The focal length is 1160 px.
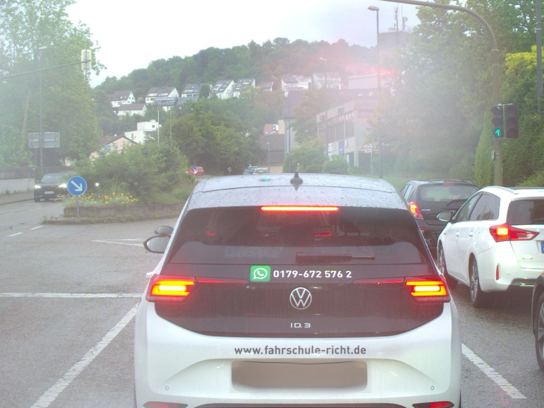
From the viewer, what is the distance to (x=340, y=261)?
5.78 meters

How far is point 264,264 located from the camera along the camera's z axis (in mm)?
5814

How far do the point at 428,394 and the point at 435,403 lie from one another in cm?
6

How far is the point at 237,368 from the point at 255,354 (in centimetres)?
11

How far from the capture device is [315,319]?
5766mm

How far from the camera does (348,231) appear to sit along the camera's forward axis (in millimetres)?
5806

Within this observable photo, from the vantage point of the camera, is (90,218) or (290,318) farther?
(90,218)

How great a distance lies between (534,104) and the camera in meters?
33.1

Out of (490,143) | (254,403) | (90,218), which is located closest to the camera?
(254,403)

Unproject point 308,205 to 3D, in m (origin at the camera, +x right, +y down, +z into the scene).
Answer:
(0.18, 0.01, 5.77)

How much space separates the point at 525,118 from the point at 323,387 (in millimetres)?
24104

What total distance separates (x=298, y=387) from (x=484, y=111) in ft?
131

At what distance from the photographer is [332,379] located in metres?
5.72

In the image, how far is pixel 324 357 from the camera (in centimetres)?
574

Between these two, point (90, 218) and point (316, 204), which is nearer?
point (316, 204)

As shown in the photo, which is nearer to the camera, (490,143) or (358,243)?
(358,243)

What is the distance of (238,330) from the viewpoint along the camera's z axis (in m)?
5.81

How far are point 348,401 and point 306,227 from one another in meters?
0.87

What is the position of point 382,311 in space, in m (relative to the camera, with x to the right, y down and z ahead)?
(0.54, 0.53, 5.70)

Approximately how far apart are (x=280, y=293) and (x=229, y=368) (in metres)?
0.44

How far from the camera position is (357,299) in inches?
227

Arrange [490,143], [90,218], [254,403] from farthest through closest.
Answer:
[490,143] > [90,218] > [254,403]

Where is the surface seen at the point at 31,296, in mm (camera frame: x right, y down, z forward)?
(-3070, 1177, 14934)
